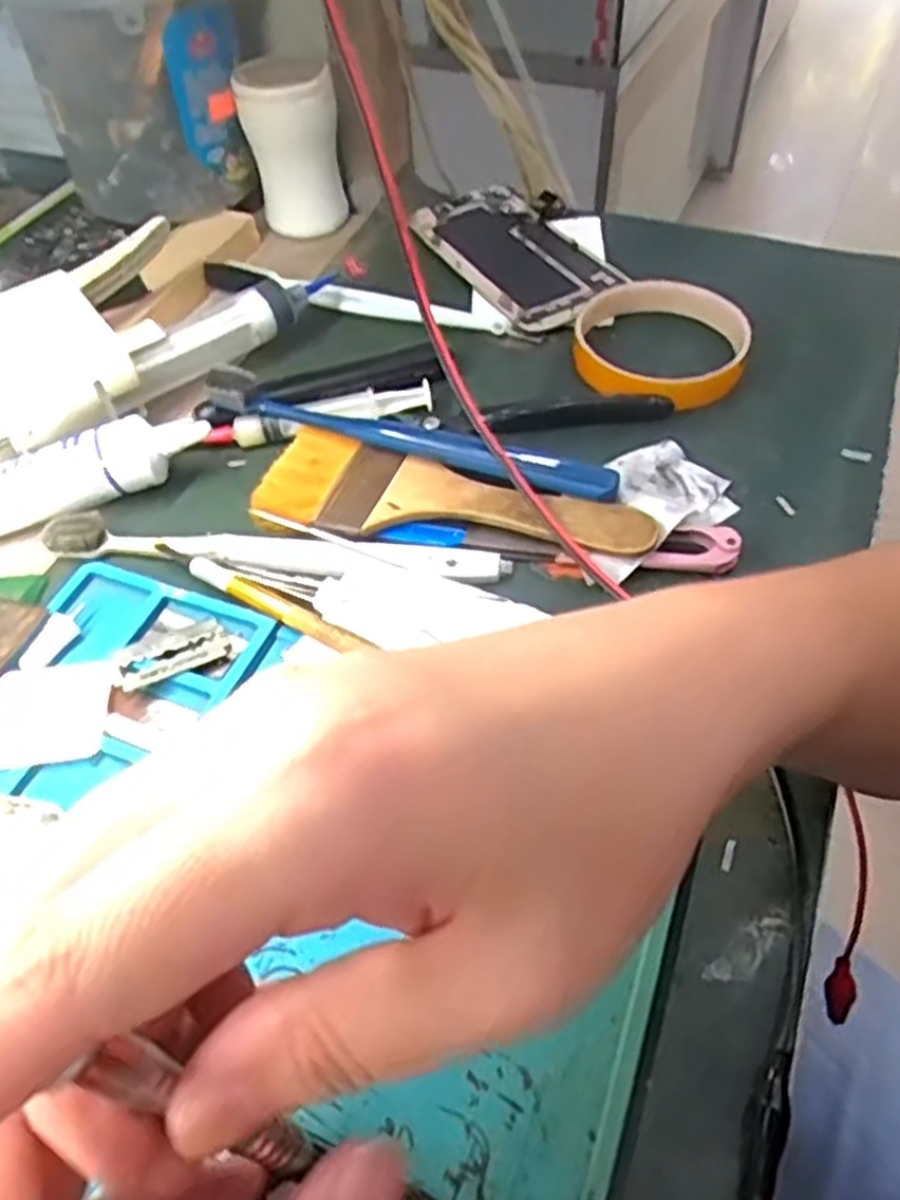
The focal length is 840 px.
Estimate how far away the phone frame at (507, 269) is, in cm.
47.3
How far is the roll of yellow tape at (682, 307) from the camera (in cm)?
40.5
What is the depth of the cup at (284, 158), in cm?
47.3
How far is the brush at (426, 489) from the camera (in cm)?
34.4
